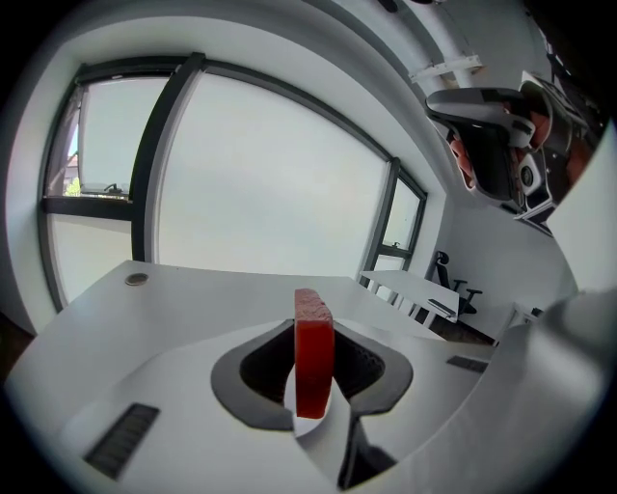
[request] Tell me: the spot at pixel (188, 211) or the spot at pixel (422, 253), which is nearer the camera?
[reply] the spot at pixel (188, 211)
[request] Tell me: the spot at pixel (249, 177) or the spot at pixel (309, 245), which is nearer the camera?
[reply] the spot at pixel (249, 177)
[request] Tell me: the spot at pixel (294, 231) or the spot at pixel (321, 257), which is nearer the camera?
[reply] the spot at pixel (294, 231)
